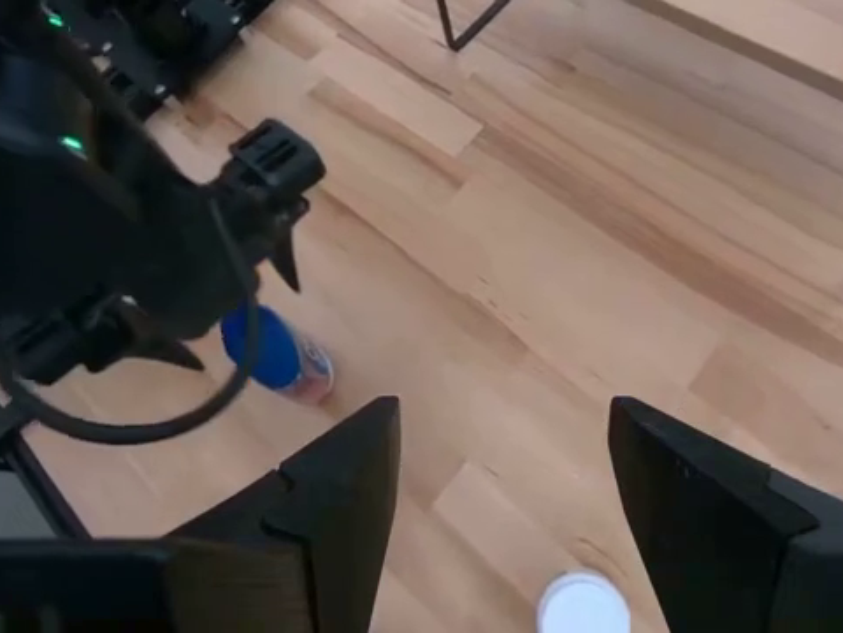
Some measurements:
Is the gripper's fingertip position short of the white cap at (585, 607) after moving 11 in forward?
Answer: No.
If the gripper wants to steer clear of the white cap at (585, 607), which way should it move laterally?
Answer: Left.
In the image, which vertical direction moves the gripper away from the white cap at (585, 607)?
Answer: Up.
